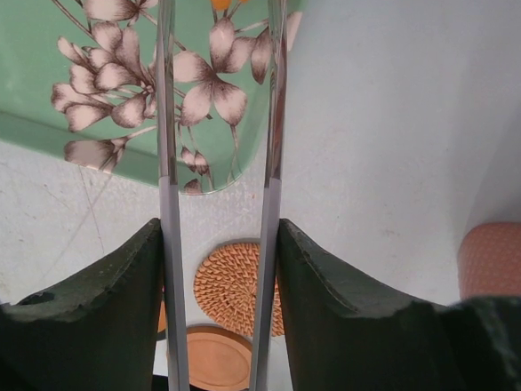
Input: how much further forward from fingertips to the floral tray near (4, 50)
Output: Something like 13.2 centimetres.
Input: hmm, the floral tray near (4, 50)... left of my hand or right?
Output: Left, that's it.
